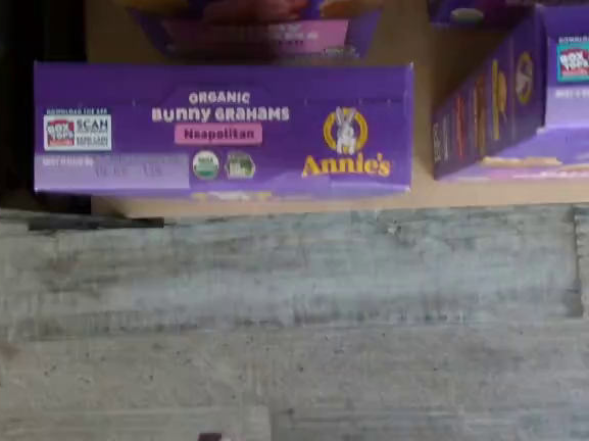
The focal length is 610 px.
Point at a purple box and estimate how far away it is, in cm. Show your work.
Position in the image: (256, 134)
Edges: (36, 130), (412, 134)
Size in pixels = √((412 − 36)² + (134 − 130)²) = 376 px
Physical size ≈ 13.5 cm
Depth = focal length × physical size / size in pixels = 610 × 13.5 / 376 = 21.9 cm
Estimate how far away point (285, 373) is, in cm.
48.3
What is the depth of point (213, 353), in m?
0.489
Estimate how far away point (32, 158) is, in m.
0.362
